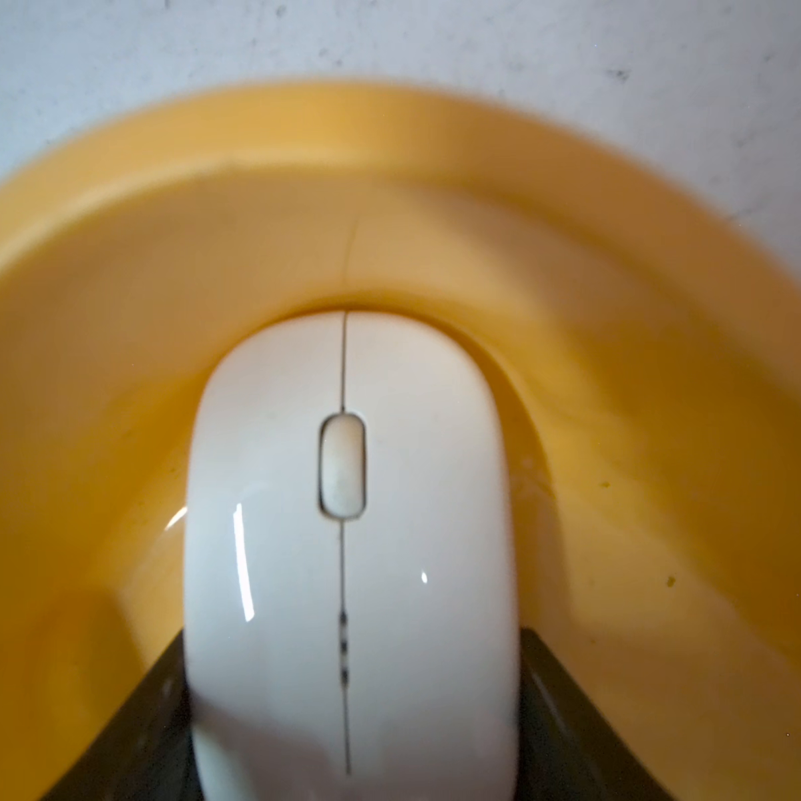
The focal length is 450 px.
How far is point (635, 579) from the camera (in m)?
0.10
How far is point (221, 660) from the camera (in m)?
0.07
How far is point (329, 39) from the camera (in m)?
0.09
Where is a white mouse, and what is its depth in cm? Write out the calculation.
Location: (350, 579)
Endpoints: (185, 556), (512, 556)
Size in the image = 512 - 185 = 327 px
Physical size ~ 5.4 cm
Distance from the camera = focal length * physical size / size in the image = 450 * 5.4 / 327 = 7.4 cm
